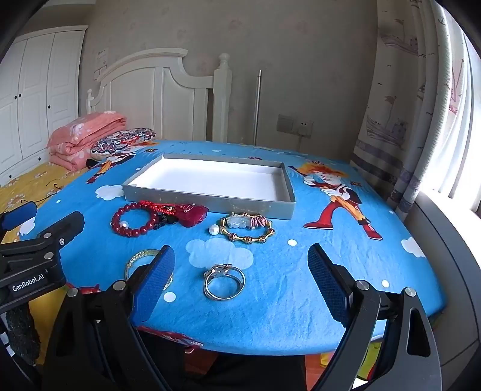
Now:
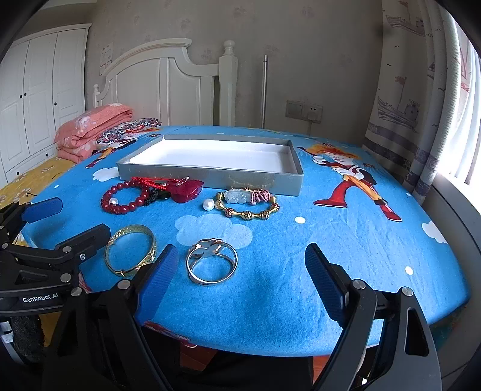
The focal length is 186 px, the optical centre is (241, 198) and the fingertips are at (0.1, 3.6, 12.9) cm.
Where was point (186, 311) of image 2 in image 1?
[205, 322]
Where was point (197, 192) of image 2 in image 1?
[203, 218]
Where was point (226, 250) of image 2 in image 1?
[233, 272]
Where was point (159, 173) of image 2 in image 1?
[164, 197]
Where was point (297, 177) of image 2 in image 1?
[290, 205]
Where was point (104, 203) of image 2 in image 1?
[115, 226]
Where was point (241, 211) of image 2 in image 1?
[243, 236]
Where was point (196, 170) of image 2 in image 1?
[200, 197]
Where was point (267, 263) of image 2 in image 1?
[266, 281]
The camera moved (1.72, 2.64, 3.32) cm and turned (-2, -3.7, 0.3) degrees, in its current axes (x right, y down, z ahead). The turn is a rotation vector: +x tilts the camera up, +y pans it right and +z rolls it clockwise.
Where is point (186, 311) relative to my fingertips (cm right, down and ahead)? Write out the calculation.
In image 1: (205, 322)
Lens distortion: large, but it has little effect on this depth
With the camera's turn undone = (205, 322) rotated by (2, 3.7, -0.3) degrees = (219, 312)
Parallax in x = 219 - 186 = 33 px
Pixels from centre = 219 - 241 = -22 px
Depth = (focal length * move right - pixels from centre * move ahead) / parallax = (186 * 1.72 - (-22) * 3.32) / 33 = (319.92 - (-73.04)) / 33 = 392.96 / 33 = 11.9 cm
Right of the camera: about -4.3 cm
Down from the camera: about 8.6 cm
From the fingertips = (right, down, depth) - fingertips = (-4.3, 8.6, 11.9) - (0.1, 3.6, 12.9) = (-4.4, 5.0, -1.0) cm
Would the fingertips close on that exact spot? no
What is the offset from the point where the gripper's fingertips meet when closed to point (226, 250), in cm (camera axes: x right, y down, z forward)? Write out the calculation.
In image 1: (233, 272)
Lens distortion: small
With the camera's turn undone = (233, 272) rotated by (2, 3.7, -0.3) degrees = (245, 265)
Parallax in x = 245 - 226 = 19 px
Pixels from centre = 245 - 241 = 4 px
Depth = (focal length * move right - pixels from centre * move ahead) / parallax = (186 * 1.72 - 4 * 3.32) / 19 = (319.92 - 13.28) / 19 = 306.64 / 19 = 16.1 cm
Right of the camera: about -1.4 cm
Down from the camera: about 4.7 cm
From the fingertips = (right, down, depth) - fingertips = (-1.4, 4.7, 16.1) - (0.1, 3.6, 12.9) = (-1.5, 1.1, 3.2) cm
Would the fingertips close on that exact spot? no
